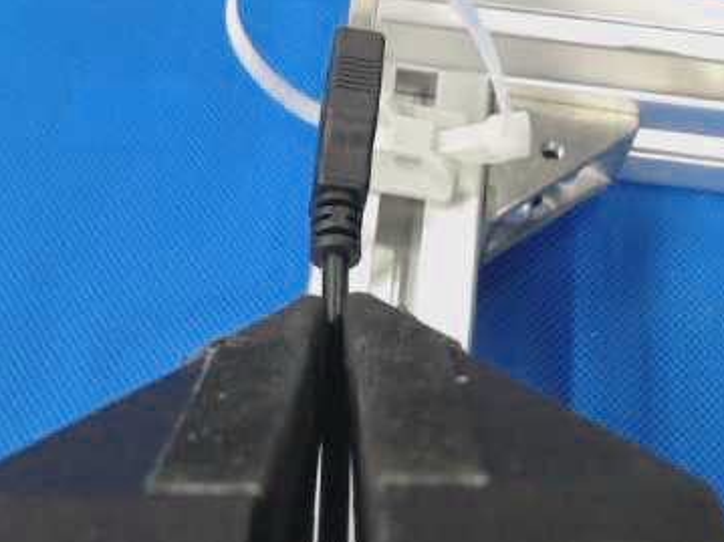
Estimate the camera's range to point 493,19. Reply in plain English.
Answer:
Estimated at 10.1 inches.
Give me the range from the camera to the black plug near 349,138. Reply in plain English.
Answer:
6.1 inches, roughly.
Please report the distance between the lens and point 664,524. Reply in plain English.
Answer:
It's roughly 3.5 inches from the lens.
Work out how far point 150,349 is from the camera's viewpoint. Reply in plain English.
Answer:
The camera is 9.7 inches from point 150,349.
Quick one: depth of point 708,277? Reply in plain English.
Answer:
It's 10.3 inches away.
Which has more distance from the camera: point 103,391 or point 275,7? Reply in plain English.
Answer:
Looks like point 275,7.
For this image, determine the depth of point 89,266. Reply in plain English.
Answer:
Approximately 10.0 inches.
